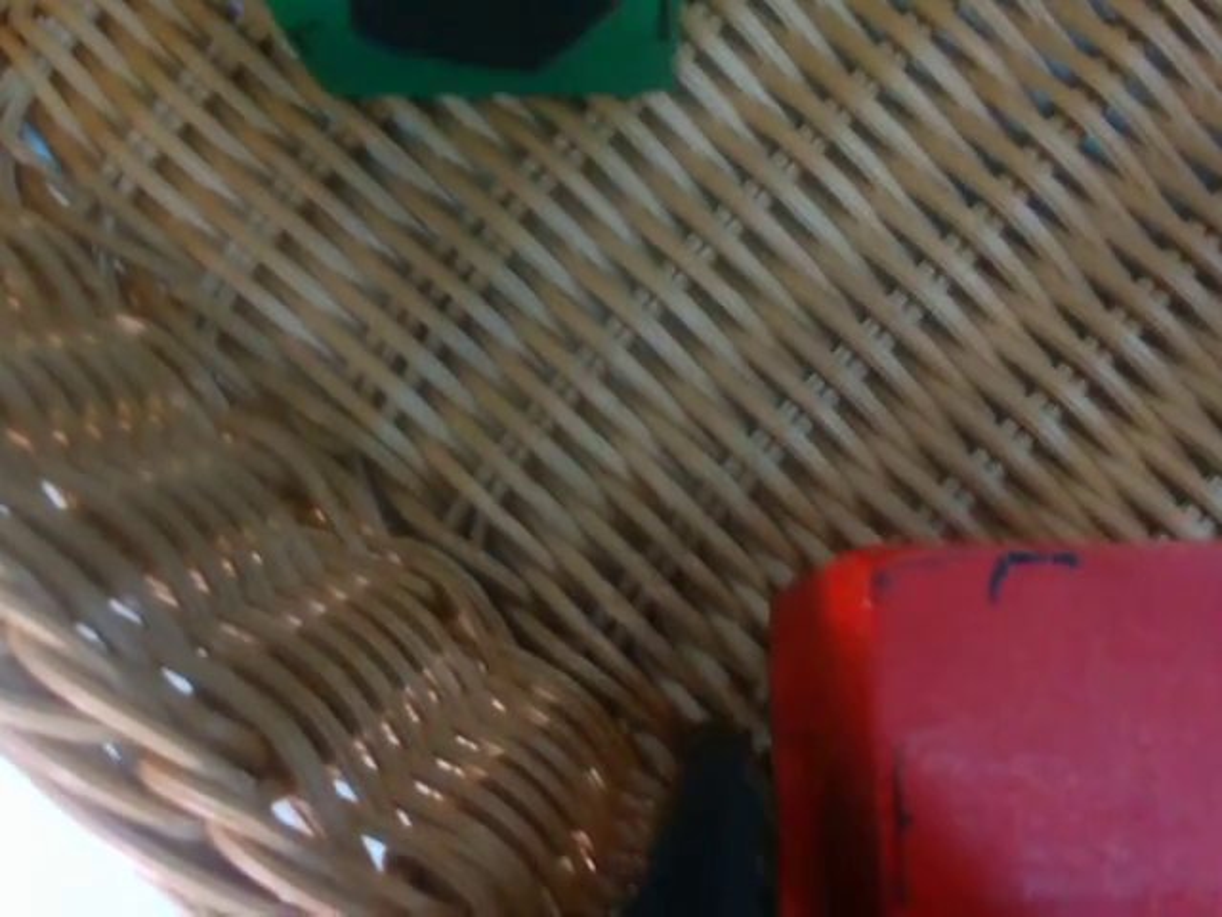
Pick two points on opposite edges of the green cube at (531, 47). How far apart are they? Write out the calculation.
True size ≈ 5.0 cm
Edge pixels: (296, 47), (674, 47)
Apparent size = 674 − 296 = 378 px
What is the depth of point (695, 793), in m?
0.097
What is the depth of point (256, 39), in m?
0.169
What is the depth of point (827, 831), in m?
0.114
